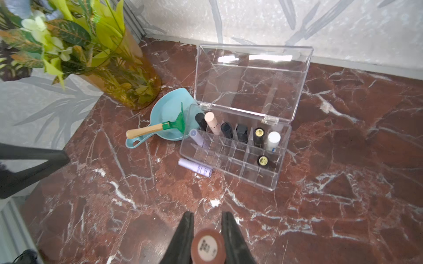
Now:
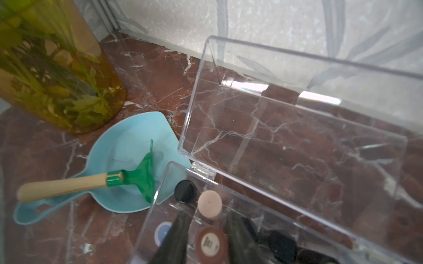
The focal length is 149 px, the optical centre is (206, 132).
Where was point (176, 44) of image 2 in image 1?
[188, 38]
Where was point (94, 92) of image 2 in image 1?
[143, 83]
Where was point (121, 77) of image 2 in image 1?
[156, 70]
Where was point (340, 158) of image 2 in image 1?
[295, 95]
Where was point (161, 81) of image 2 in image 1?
[181, 68]
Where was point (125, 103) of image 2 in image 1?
[161, 87]
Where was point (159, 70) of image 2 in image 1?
[178, 61]
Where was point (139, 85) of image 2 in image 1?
[168, 73]
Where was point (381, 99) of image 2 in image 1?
[333, 50]
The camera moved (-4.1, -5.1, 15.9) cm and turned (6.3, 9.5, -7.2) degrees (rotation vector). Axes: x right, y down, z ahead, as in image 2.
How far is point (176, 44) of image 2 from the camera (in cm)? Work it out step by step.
Same point in image 1: (188, 38)
Lens distortion: small, but non-square pixels can throw off triangulation
Depth ≈ 41.0 cm
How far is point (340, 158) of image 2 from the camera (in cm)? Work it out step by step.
Same point in image 1: (295, 95)
Lens distortion: small
Without the rotation = (295, 95) rotated by (-6.3, -9.5, 7.2) degrees = (266, 123)
Parallax in x = 266 - 340 = -74 px
Pixels from centre = 266 - 206 = 60 px
Depth = (focal length · move right - pixels from centre · move ahead) / parallax = (149 · (-4.1) - 60 · 15.9) / (-74) = (-610.9 - 954) / (-74) = -1564.9 / (-74) = 21.1 cm
